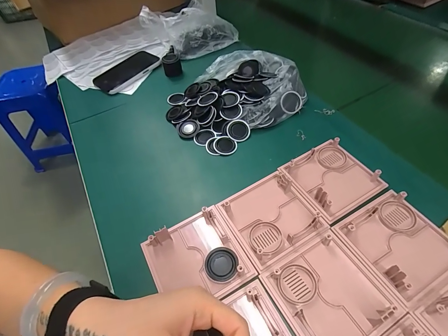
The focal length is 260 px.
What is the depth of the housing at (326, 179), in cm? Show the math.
Edge pixels: (317, 209), (379, 169)
Actual span across the line of sight ≈ 10.4 cm
Span in the image = √((379 - 317)² + (209 - 169)²) = 74 px
Depth = focal length · actual span / span in the image = 260 · 10.4 / 74 = 36.5 cm
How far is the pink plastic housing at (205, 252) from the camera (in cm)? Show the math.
Edge pixels: (155, 286), (236, 239)
Actual span across the line of sight ≈ 11.1 cm
Span in the image = √((236 - 155)² + (286 - 239)²) = 94 px
Depth = focal length · actual span / span in the image = 260 · 11.1 / 94 = 30.7 cm
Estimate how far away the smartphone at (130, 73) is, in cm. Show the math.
Edge pixels: (99, 89), (156, 55)
Actual span across the line of sight ≈ 15.2 cm
Span in the image = √((156 - 99)² + (89 - 55)²) = 66 px
Depth = focal length · actual span / span in the image = 260 · 15.2 / 66 = 59.9 cm
